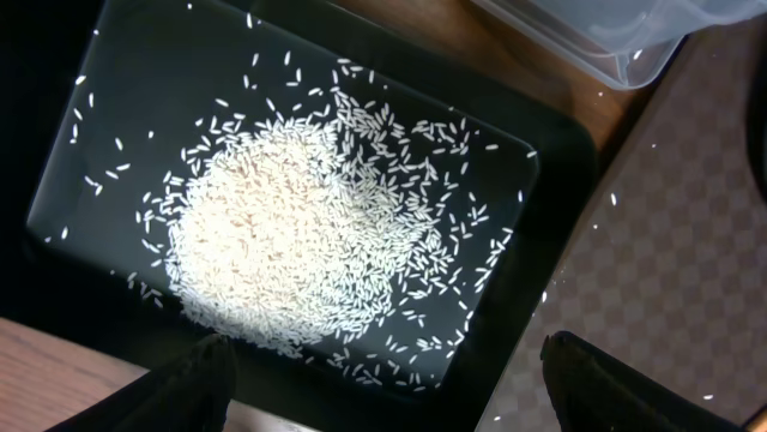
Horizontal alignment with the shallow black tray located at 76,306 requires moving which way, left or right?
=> left
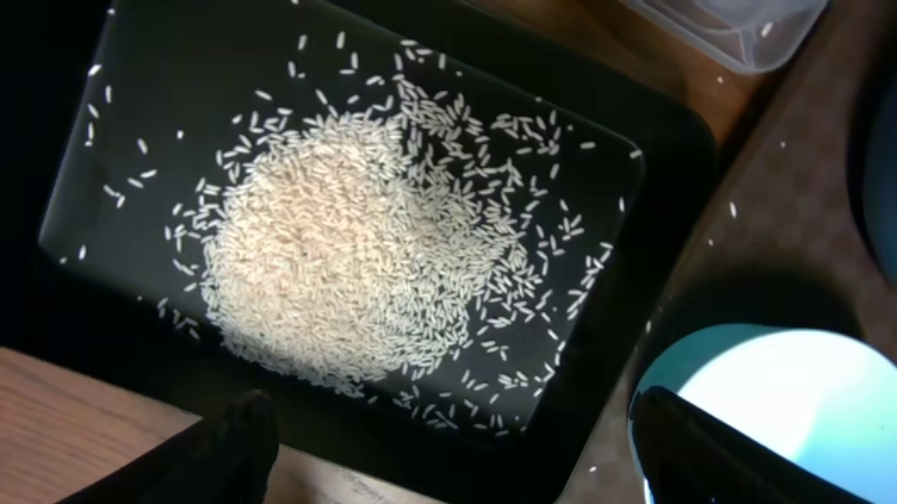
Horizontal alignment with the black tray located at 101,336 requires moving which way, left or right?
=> left
